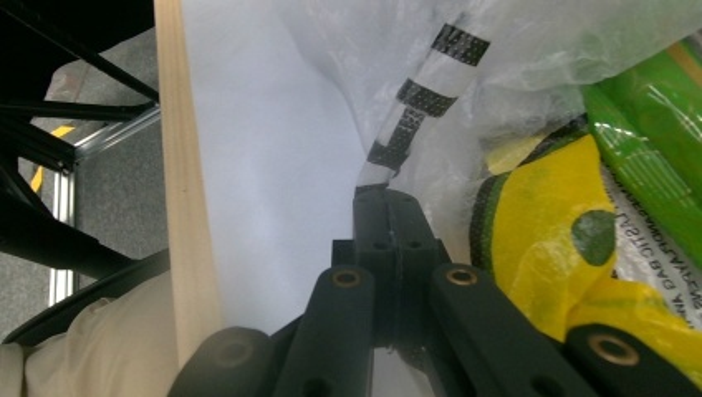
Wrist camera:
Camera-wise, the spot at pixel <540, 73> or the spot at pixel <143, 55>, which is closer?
The spot at pixel <540, 73>
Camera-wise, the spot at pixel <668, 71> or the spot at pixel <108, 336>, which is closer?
The spot at pixel <668, 71>
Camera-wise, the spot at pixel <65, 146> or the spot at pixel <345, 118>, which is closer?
The spot at pixel <345, 118>
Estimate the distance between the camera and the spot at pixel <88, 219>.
109.3 cm
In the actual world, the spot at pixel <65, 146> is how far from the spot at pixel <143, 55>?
41.0 cm
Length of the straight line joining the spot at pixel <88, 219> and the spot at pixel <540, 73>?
131.3 cm
